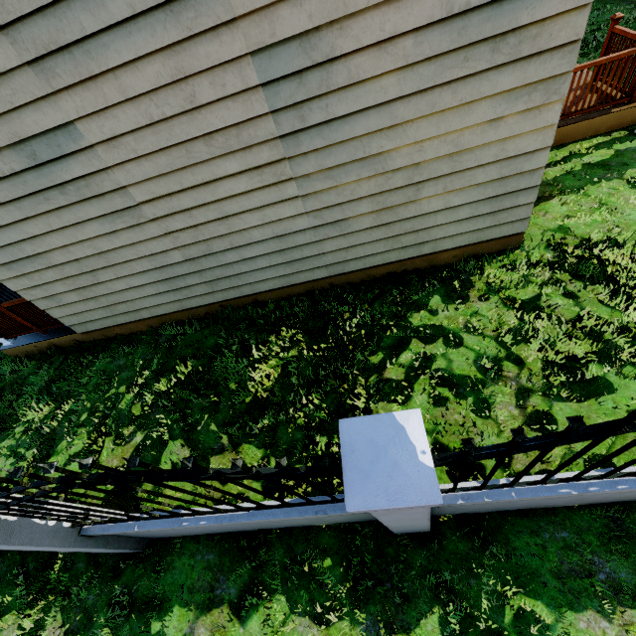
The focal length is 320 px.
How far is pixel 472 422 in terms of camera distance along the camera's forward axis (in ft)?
11.6

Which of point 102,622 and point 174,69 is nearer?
point 174,69

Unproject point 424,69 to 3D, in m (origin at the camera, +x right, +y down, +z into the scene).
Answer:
(1.04, -2.42, 3.09)

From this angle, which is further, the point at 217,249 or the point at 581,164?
the point at 581,164

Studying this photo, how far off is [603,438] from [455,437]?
2346 mm

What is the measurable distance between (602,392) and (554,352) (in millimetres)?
595

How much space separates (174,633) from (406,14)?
20.8 ft

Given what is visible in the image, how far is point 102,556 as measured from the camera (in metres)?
3.91

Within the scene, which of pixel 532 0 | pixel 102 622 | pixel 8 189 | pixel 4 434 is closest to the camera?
pixel 532 0

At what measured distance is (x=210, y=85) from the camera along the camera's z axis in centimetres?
313

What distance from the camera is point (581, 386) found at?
3592mm

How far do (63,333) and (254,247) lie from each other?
4596 millimetres

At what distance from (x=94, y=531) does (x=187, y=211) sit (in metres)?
3.68

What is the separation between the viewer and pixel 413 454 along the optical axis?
1.50 m

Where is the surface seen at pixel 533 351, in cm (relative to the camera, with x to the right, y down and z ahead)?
(263, 41, 389)

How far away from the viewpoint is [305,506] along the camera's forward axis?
107 inches

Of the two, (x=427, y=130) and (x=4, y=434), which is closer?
(x=427, y=130)

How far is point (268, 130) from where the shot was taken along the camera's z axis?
3.46 m

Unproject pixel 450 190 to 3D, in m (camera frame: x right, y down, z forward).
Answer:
(1.71, -1.65, 4.11)

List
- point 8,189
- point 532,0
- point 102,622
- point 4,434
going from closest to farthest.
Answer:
point 532,0 → point 102,622 → point 8,189 → point 4,434

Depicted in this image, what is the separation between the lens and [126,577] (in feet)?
12.1

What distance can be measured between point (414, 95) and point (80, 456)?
6592mm

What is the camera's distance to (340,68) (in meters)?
3.06
